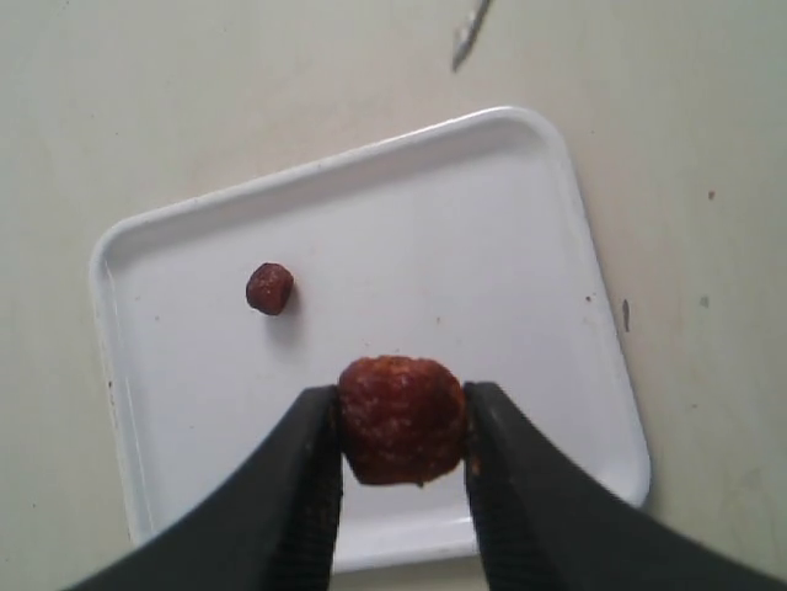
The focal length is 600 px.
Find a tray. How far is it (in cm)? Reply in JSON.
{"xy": [435, 240], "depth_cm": 29.6}
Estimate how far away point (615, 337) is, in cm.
26.9
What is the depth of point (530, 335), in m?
0.28
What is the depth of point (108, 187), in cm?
34.9
